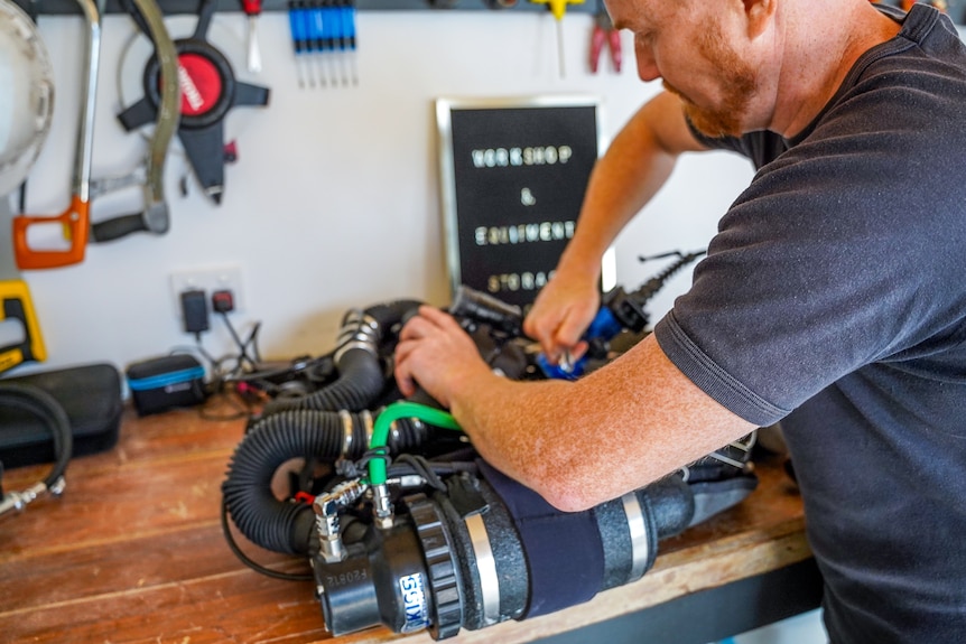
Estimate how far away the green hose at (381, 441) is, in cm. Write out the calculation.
Opposite edges: (369, 481), (455, 419)
Physical size across the view: about 11.1 cm
Size in the image = sqrt((455 - 369)^2 + (481 - 419)^2) = 106 px
Focal length: about 750 px
Depth = focal length * physical size / size in the image = 750 * 11.1 / 106 = 78.5 cm
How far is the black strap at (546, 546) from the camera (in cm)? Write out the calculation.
Opposite edges: (482, 461), (526, 619)
Physical size across the view: about 14.8 cm
Size in the image = sqrt((526 - 482)^2 + (619 - 461)^2) = 164 px
Depth = focal length * physical size / size in the image = 750 * 14.8 / 164 = 67.7 cm
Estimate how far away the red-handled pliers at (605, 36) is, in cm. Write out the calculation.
Opposite edges: (598, 2), (598, 69)
Physical size across the view: about 12.4 cm
Size in the image = 69 - 2 = 67 px
Depth = focal length * physical size / size in the image = 750 * 12.4 / 67 = 138.8 cm
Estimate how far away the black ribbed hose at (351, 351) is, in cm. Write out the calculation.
Opposite edges: (262, 416), (421, 303)
Physical size across the view: about 26.4 cm
Size in the image = sqrt((421 - 262)^2 + (416 - 303)^2) = 195 px
Depth = focal length * physical size / size in the image = 750 * 26.4 / 195 = 101.5 cm
